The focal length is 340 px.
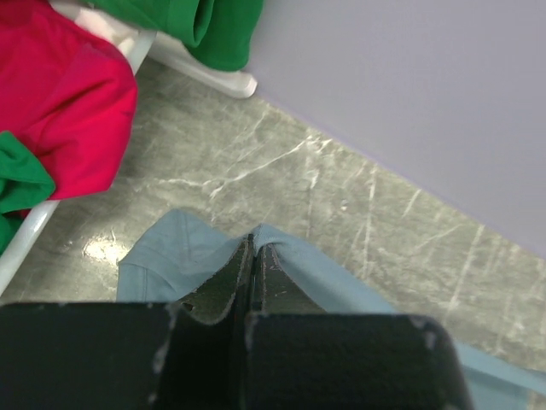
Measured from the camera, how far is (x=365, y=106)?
42.9cm

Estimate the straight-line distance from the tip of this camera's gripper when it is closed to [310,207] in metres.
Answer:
0.324

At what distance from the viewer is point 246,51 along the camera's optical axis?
0.364m

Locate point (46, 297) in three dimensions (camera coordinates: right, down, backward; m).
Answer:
(-0.228, 0.091, -0.334)

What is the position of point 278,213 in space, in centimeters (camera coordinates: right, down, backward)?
(0.9, 0.9, -44.7)

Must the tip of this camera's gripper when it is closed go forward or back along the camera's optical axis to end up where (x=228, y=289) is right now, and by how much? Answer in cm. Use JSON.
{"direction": "back", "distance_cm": 5.9}

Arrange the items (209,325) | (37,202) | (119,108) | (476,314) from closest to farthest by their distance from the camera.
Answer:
1. (209,325)
2. (37,202)
3. (119,108)
4. (476,314)

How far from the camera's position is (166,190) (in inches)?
15.71

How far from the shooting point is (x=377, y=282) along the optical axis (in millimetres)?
483

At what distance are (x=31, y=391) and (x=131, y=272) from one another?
0.364m

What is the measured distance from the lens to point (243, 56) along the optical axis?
366 millimetres

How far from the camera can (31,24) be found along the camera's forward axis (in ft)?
0.971

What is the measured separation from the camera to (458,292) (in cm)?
53.7

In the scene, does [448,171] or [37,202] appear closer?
[37,202]

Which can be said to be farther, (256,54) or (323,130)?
(323,130)

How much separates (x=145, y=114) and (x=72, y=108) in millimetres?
148

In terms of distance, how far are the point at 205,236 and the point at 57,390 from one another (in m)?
0.371

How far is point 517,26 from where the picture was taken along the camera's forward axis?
28.4 cm

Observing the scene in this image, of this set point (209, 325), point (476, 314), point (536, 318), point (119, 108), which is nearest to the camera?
point (209, 325)

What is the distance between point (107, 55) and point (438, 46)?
1.006 feet

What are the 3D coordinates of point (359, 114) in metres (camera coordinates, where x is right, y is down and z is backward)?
(0.117, -0.124, -0.445)

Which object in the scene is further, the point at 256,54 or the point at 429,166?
the point at 429,166

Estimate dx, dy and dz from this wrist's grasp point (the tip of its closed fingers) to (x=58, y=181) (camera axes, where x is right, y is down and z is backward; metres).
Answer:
(-0.159, -0.038, -0.107)

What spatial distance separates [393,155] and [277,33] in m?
0.249

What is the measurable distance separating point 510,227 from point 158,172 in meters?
0.581

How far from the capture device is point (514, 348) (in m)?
0.558

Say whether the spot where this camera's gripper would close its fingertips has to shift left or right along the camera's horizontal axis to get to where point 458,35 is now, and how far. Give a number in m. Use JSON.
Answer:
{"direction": "right", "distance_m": 0.180}
